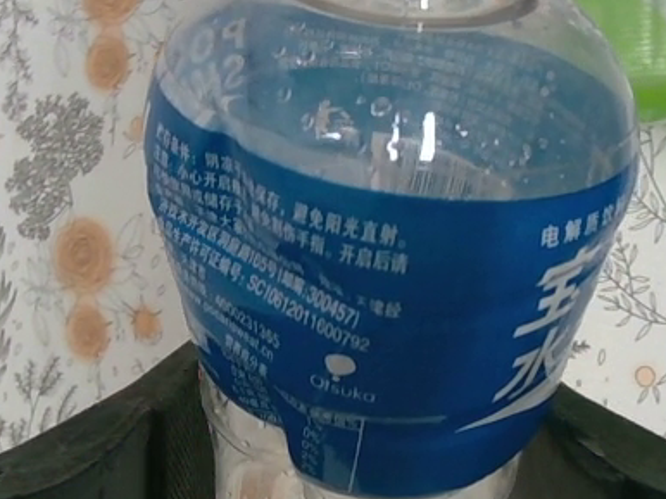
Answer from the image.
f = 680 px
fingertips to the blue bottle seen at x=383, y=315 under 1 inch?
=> No
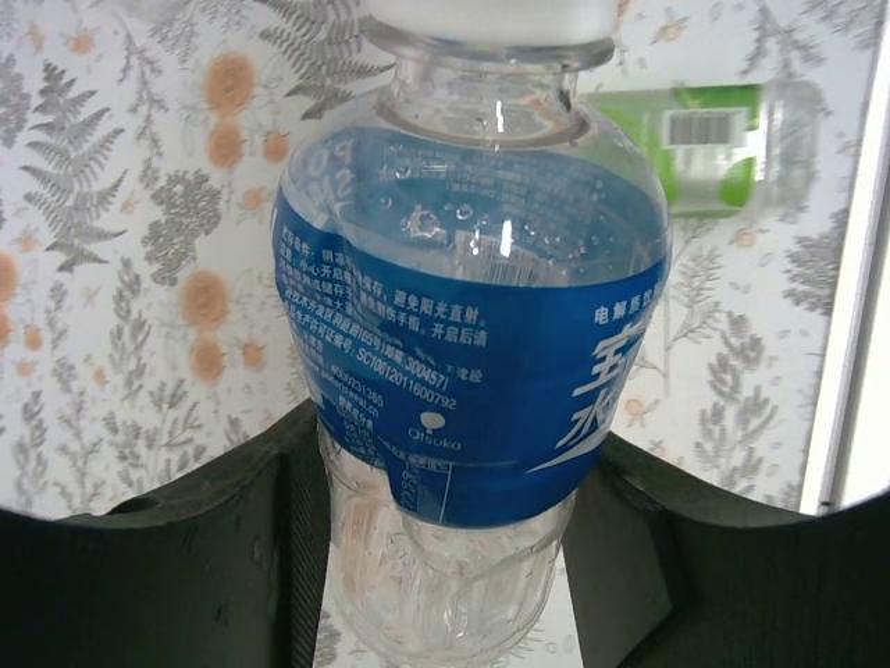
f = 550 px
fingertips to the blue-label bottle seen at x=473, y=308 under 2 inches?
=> No
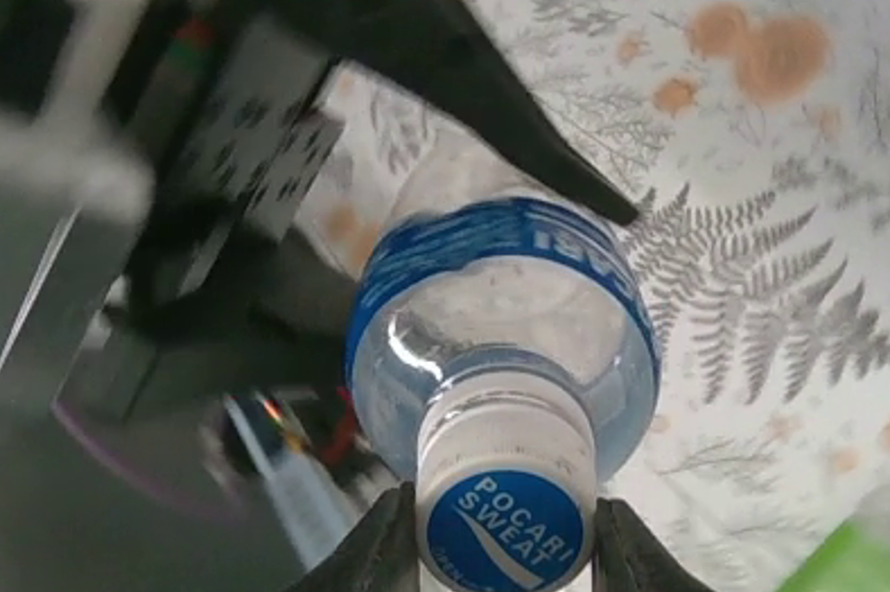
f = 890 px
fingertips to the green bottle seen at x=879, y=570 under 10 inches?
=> Yes
